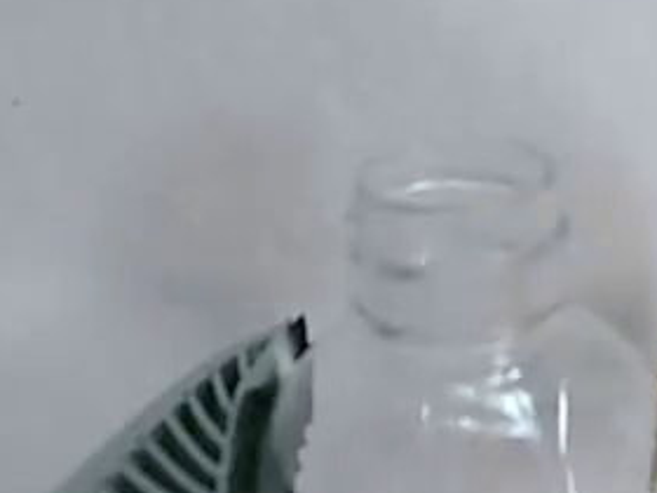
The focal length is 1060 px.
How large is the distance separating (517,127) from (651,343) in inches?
1.31

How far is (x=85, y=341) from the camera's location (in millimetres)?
139

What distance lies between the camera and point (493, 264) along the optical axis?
11.5cm

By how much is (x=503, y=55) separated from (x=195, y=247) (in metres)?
0.045

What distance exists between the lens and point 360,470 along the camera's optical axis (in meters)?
0.110

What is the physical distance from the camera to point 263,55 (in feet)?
0.412

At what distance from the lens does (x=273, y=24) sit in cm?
12.4

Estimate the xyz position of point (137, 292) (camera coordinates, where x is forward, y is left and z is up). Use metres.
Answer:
(0.137, 0.024, -0.006)

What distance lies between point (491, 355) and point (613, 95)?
0.116 ft

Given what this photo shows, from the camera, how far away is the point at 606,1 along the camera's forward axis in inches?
4.69

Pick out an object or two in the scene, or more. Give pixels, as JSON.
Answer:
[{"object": "open-necked clear bottle", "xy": [463, 437]}]

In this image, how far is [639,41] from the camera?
0.120m

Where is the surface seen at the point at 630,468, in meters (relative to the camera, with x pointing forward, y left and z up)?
(0.107, -0.030, -0.022)

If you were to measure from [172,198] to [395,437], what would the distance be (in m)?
0.043

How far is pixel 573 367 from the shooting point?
112 mm
